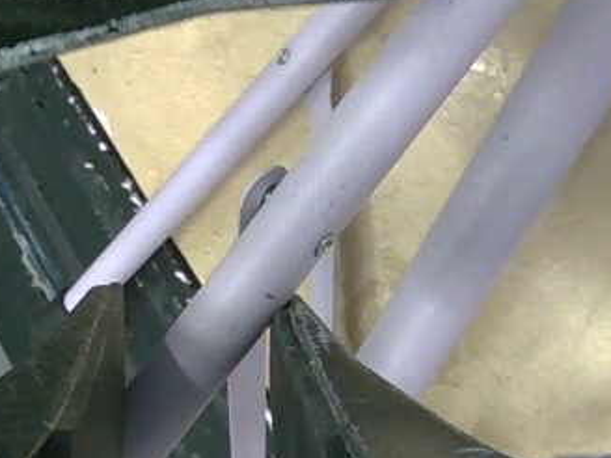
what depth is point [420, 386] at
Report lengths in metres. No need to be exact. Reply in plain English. The camera is separated from point [420, 386] by 0.16 m.
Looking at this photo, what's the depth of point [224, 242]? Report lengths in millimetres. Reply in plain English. The camera is separated from point [224, 242] by 274 mm.
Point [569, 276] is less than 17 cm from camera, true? no
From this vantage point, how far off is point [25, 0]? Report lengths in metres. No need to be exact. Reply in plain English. From the viewpoint of this photo, point [25, 0] is 0.11 m away.
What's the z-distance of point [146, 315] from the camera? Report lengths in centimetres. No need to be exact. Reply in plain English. The z-distance from the camera to point [146, 315] is 30 cm.
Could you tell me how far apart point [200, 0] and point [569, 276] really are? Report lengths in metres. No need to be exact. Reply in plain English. As the crow flies, point [200, 0] to point [569, 276] is 0.14 m.
